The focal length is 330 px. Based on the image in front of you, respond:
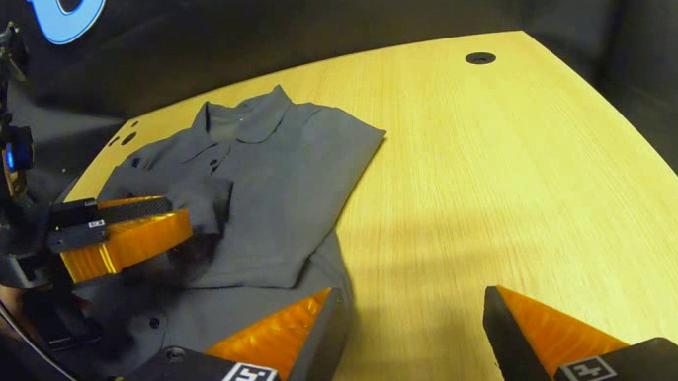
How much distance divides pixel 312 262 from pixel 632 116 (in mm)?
648

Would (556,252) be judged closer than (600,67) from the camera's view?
Yes

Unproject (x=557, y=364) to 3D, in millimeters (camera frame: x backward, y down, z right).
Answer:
(-65, 64, 61)

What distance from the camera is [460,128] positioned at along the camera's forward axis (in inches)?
12.72

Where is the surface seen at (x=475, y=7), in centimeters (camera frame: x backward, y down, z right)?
(-47.1, -40.0, 24.8)

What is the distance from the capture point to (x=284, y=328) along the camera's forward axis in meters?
0.112

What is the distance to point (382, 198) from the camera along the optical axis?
287mm

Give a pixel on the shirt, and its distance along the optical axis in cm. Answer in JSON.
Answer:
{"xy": [283, 182], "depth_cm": 34.8}

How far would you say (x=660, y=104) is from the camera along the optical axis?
1.071 feet

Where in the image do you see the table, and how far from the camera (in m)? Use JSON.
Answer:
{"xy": [540, 191], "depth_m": 0.228}

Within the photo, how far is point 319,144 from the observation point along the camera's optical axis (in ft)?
1.216

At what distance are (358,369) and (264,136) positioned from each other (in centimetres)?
37.0

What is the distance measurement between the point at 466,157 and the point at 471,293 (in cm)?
15.5

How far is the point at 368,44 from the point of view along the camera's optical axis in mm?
579

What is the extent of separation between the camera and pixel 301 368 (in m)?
0.085

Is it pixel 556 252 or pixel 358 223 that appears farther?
pixel 358 223

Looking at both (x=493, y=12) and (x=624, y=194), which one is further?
(x=493, y=12)

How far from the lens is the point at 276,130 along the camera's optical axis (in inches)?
17.77

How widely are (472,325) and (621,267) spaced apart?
4.78 inches
